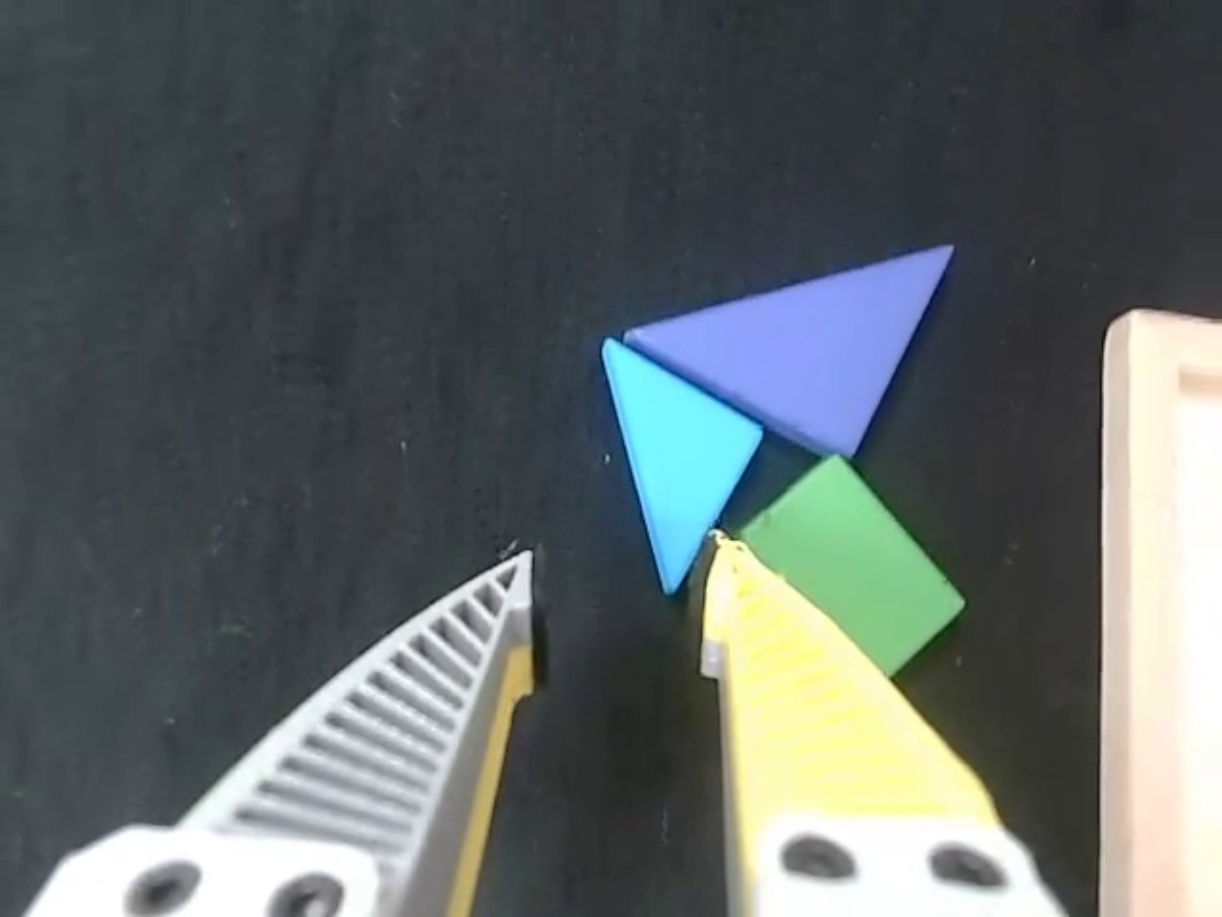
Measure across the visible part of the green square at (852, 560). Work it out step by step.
Actual size ≈ 3.5 cm
Edge pixels: (785, 494), (931, 639)
Size in pixels = √((931 − 785)² + (639 − 494)²) = 206 px
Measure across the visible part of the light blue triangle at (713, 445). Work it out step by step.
Actual size ≈ 2.5 cm
Edge pixels: (631, 468), (762, 432)
Size in pixels = √((762 − 631)² + (468 − 432)²) = 136 px
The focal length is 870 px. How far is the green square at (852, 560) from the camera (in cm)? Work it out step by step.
Depth = focal length × actual size / size in pixels = 870 × 3.5 / 206 = 14.8 cm
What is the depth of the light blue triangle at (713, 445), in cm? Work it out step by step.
Depth = focal length × actual size / size in pixels = 870 × 2.5 / 136 = 16.0 cm
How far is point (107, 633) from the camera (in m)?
0.155
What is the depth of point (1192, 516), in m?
0.163
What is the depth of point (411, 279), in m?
0.170
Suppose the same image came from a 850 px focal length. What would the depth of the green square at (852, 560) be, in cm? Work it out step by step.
Depth = focal length × actual size / size in pixels = 850 × 3.5 / 206 = 14.4 cm
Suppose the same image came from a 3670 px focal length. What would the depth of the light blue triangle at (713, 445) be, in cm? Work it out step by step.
Depth = focal length × actual size / size in pixels = 3670 × 2.5 / 136 = 67.5 cm
